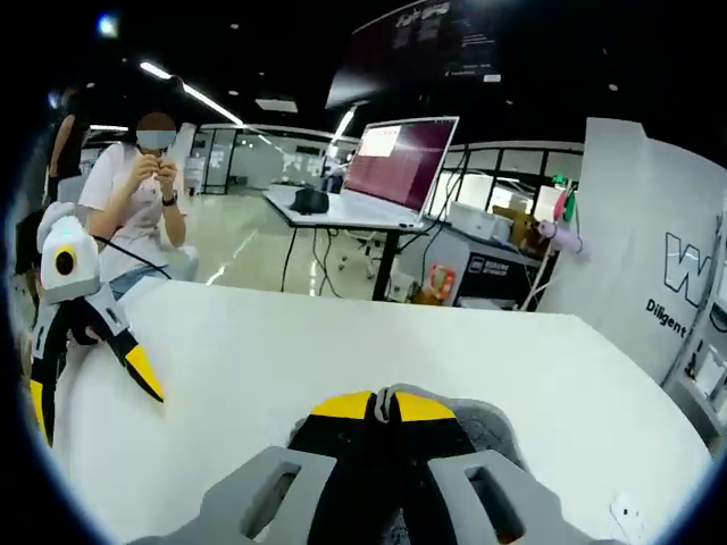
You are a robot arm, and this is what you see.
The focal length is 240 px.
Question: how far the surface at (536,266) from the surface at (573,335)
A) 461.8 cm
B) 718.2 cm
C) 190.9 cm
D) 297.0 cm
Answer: C

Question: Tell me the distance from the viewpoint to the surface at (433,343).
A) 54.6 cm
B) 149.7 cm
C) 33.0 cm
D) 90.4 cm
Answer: C

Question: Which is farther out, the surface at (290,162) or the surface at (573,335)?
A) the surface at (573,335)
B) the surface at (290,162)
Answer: B

